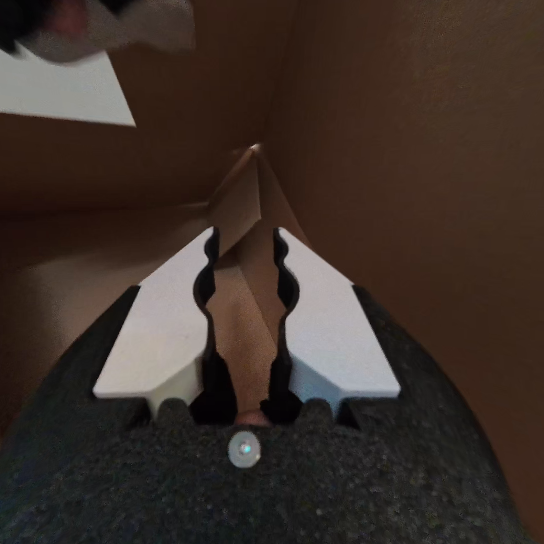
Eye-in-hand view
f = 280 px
Query: The surface at (x=348, y=372) and the surface at (x=418, y=9): distance in centimeters?
Result: ~14.8 centimeters
Query: I want to know how far the surface at (x=296, y=95) is from the camera. [centimeters]
Result: Its depth is about 18.1 centimeters.
Query: The surface at (x=418, y=9) or the surface at (x=109, y=73), which one's closer?
Result: The nearer one is the surface at (x=418, y=9).
Query: Please tell me whether the surface at (x=71, y=280) or the surface at (x=27, y=28) is farther from the camera.
Result: The surface at (x=71, y=280), I'd say.
Query: Tell me how far it is between the surface at (x=27, y=28) and the surface at (x=109, y=73). [centimeters]
Result: Around 29.6 centimeters, point to point.
Query: What depth would a depth sensor at the camera report for the surface at (x=522, y=341) in centimeters?
Result: It's 13.7 centimeters away.
Query: what's the real distance the surface at (x=522, y=341) to the surface at (x=71, y=280)
[centimeters]
Result: Roughly 27.9 centimeters in a straight line.
Query: Depth estimate for the surface at (x=348, y=372), please. [centimeters]
Result: About 7.0 centimeters.
